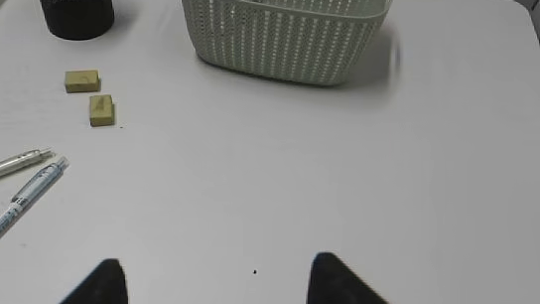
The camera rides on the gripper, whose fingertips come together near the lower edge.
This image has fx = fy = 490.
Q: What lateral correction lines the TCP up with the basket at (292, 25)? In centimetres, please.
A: right: 7.4 centimetres
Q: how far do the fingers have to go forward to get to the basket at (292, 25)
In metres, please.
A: 0.368 metres
